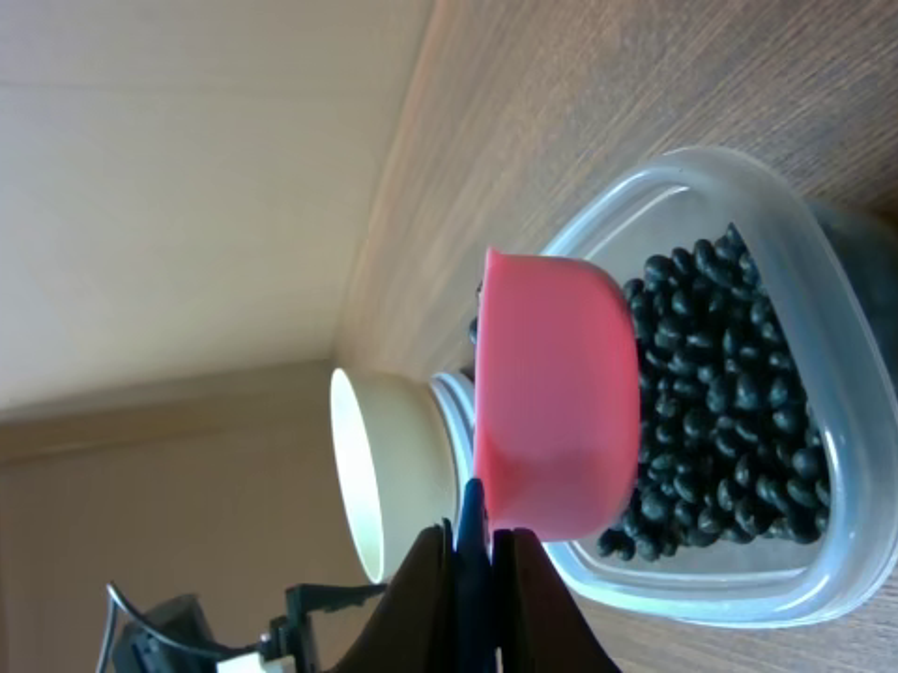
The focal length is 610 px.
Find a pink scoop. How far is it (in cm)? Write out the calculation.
Location: (556, 354)
Edges: (554, 539), (560, 259)
Size in pixels = sqrt((560 - 554)**2 + (539 - 259)**2) = 280 px
Real size ~ 6.2 cm
Distance = focal length * real size / size in pixels = 610 * 6.2 / 280 = 13.5 cm
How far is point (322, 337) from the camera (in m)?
1.13
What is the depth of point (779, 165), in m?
0.20
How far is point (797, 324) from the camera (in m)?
0.12
